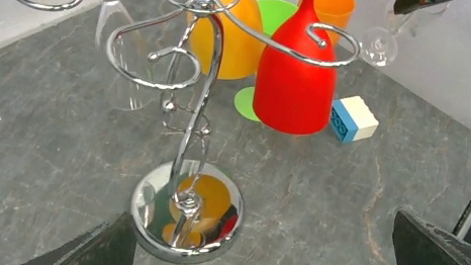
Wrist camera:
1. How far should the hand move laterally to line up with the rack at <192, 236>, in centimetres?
9.4 cm to the left
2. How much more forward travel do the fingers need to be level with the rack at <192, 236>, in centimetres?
19.1 cm
